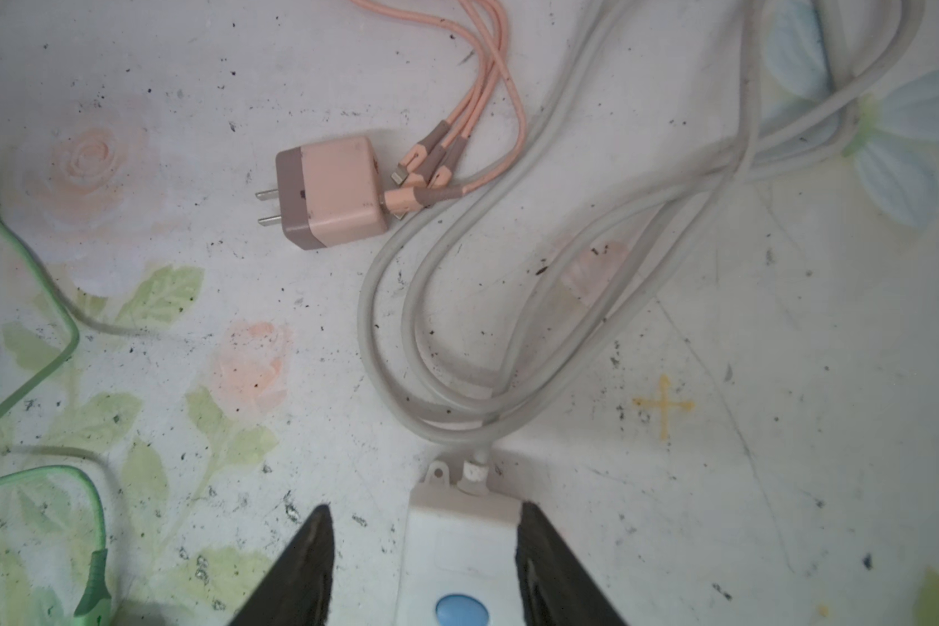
[request] Relative to the hand, does the green plug fall on the left or right? Tell me briefly.
[reply] Confirmed: left.
[request] In the tool frame, what's the up-or-down component of the offset to the green plug from the tool axis in inches? Tell me briefly.
[reply] Roughly 4.0 inches down.
[request] Along the direction of approach, how far does the green plug lie ahead of the tips in inches? Tell me briefly.
[reply] 1.4 inches from the fingertips.
